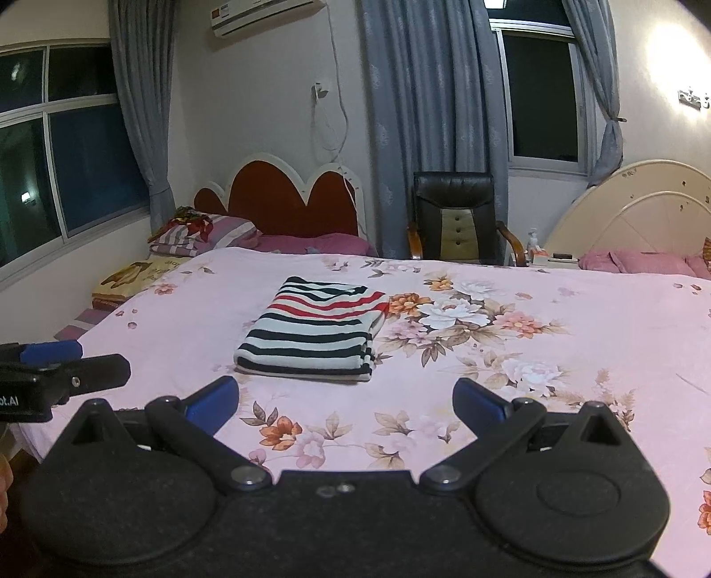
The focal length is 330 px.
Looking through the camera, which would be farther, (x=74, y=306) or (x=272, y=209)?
(x=272, y=209)

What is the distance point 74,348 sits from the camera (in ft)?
0.706

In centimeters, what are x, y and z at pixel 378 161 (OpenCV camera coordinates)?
(17.8, -84.8, 184.7)

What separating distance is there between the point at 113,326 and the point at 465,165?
6.001 feet

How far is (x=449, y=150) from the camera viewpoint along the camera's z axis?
1.717 metres

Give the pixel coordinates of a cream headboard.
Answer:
(645, 218)

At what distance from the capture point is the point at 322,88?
72.33 inches

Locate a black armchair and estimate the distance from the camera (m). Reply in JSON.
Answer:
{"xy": [458, 218], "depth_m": 1.684}

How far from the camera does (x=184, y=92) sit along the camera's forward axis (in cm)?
208.4

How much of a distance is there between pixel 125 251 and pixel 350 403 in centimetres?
224.6

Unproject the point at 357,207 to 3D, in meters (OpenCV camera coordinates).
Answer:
(0.057, -0.622, 2.082)

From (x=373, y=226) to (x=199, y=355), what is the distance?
5.623 feet

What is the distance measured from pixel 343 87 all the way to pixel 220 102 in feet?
3.269

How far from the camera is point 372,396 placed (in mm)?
484

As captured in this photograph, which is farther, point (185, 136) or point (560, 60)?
point (185, 136)

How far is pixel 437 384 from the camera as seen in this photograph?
0.482m

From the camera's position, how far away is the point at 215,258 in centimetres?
102.0

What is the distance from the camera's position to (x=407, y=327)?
2.044 feet

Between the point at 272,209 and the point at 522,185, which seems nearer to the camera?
the point at 522,185
